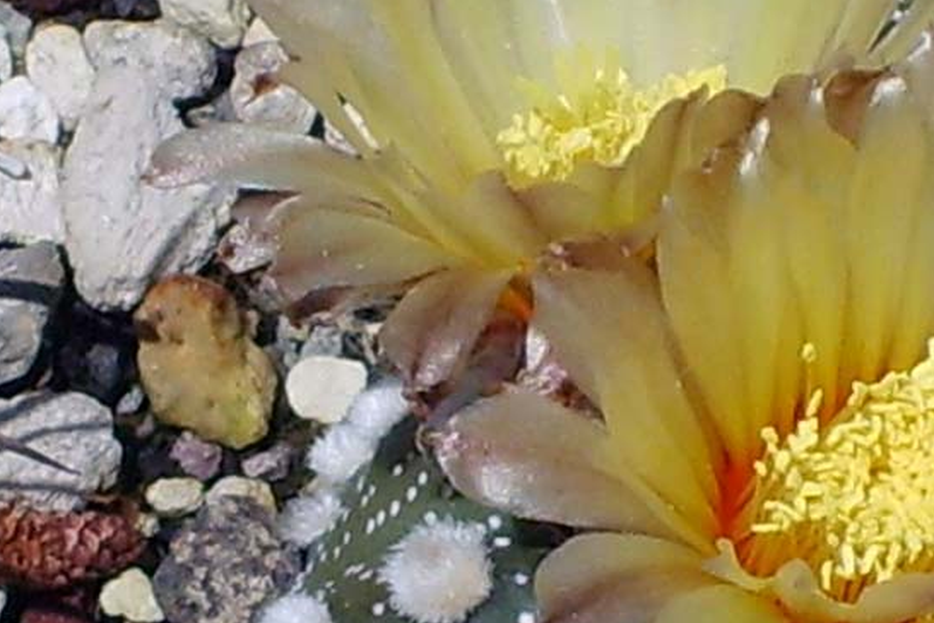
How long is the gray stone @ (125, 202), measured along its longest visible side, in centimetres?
2.1 centimeters
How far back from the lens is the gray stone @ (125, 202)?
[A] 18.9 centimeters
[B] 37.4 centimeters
[B]
